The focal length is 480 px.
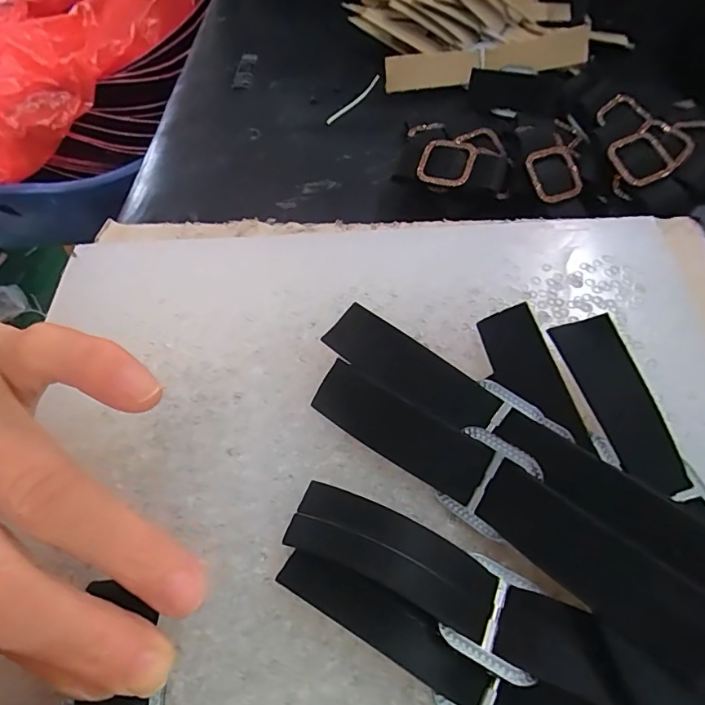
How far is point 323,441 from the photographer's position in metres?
0.164

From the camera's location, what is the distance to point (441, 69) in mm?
323

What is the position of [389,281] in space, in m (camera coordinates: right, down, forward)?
(0.015, -0.029, 0.199)

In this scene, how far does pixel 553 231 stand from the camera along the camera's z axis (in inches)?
8.19

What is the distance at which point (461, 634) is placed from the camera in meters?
0.123

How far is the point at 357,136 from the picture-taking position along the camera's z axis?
1.049ft

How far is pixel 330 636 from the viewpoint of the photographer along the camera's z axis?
136 millimetres

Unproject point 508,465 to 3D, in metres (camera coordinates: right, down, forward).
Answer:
(0.045, 0.033, 0.139)

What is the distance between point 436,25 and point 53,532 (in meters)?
0.372

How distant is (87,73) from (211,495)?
422mm

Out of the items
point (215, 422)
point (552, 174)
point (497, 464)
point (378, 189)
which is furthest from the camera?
point (378, 189)

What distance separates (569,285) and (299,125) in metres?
0.225

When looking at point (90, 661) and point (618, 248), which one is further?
point (618, 248)

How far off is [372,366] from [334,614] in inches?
2.93

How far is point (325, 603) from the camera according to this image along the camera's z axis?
0.433ft

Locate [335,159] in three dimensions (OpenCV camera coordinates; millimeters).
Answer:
(-11, -125, 312)

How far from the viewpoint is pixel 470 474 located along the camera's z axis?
14.5cm

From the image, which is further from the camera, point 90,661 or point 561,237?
point 561,237

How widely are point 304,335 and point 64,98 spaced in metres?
0.384

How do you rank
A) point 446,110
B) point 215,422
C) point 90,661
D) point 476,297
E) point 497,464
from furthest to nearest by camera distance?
1. point 446,110
2. point 476,297
3. point 215,422
4. point 497,464
5. point 90,661

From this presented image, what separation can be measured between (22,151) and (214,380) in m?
0.371

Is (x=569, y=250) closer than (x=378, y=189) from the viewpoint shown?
Yes

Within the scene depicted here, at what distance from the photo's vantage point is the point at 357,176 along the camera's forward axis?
301mm
